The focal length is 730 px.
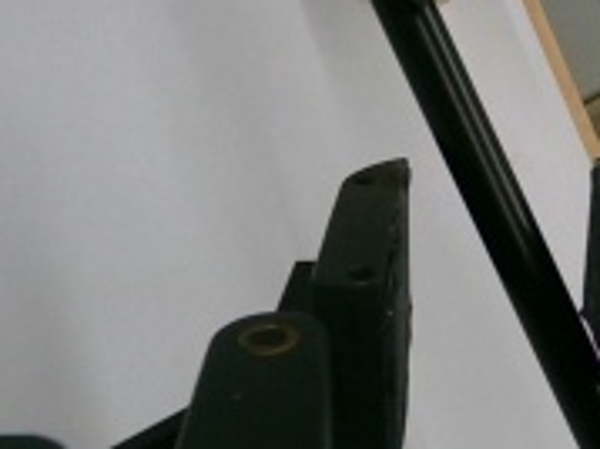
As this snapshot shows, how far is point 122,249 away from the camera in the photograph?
17.4 centimetres

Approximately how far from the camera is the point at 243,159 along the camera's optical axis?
211 mm

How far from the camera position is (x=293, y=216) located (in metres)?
0.216

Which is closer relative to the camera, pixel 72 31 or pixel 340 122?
pixel 72 31

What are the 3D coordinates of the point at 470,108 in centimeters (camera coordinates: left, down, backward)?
(-2.1, -1.4, -8.8)

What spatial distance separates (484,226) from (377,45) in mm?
208

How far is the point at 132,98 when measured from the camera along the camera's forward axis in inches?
7.58

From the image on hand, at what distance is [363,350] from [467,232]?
214 mm

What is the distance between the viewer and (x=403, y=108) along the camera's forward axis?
281mm

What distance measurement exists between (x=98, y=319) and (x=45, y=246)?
0.061 feet

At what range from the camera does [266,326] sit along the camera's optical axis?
0.072 metres

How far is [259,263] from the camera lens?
0.655 ft

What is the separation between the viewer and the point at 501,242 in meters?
0.089

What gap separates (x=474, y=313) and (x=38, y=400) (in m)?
0.156

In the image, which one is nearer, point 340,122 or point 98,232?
point 98,232

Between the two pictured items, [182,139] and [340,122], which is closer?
[182,139]

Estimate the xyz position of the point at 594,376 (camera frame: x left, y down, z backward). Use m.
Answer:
(-0.032, 0.017, -0.075)
